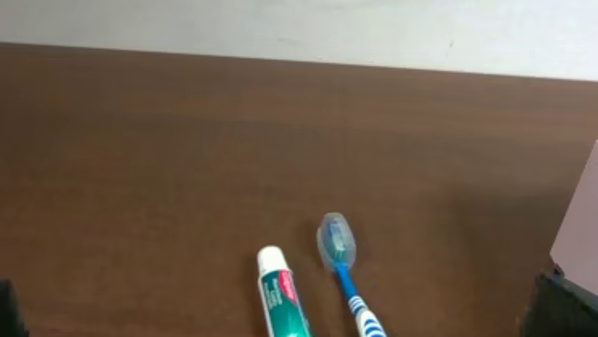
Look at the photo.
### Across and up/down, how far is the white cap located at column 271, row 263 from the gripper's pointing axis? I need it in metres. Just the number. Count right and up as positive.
(-0.003, -0.139)

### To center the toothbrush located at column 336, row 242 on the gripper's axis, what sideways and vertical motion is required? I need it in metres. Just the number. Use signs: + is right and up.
(0.037, -0.141)

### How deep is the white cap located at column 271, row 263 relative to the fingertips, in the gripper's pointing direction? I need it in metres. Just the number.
0.169

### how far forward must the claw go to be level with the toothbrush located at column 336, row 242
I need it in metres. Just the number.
0.191

